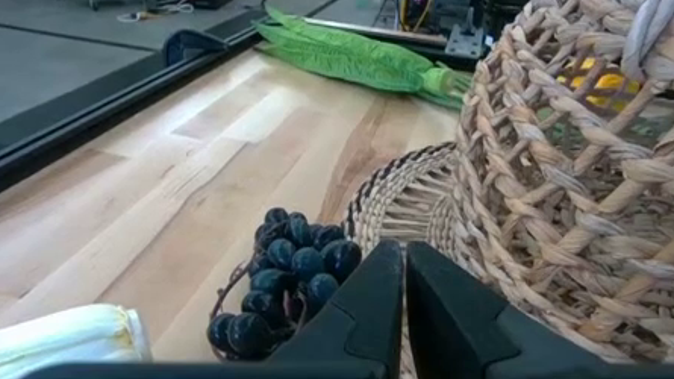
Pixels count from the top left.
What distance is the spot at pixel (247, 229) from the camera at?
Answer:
About 32.7 centimeters.
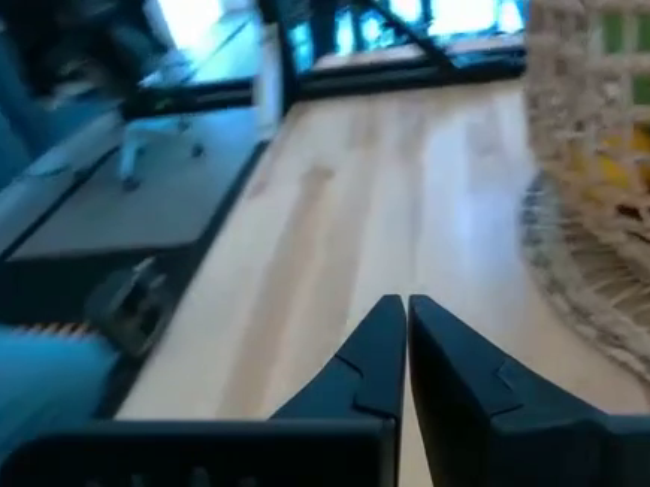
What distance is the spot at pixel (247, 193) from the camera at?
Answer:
About 52.8 centimeters.
